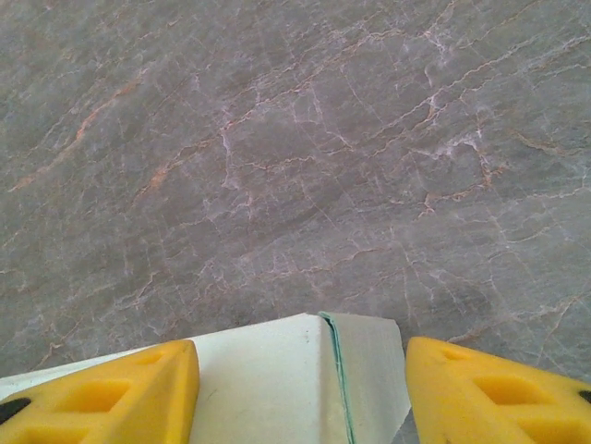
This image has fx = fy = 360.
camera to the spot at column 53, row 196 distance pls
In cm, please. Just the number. 31.5
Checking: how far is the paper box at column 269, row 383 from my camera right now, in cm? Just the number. 8.9
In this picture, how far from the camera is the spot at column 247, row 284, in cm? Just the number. 22.0
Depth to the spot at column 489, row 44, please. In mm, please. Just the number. 197
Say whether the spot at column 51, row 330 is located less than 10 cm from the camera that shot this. no
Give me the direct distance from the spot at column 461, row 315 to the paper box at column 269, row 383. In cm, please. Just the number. 11.9
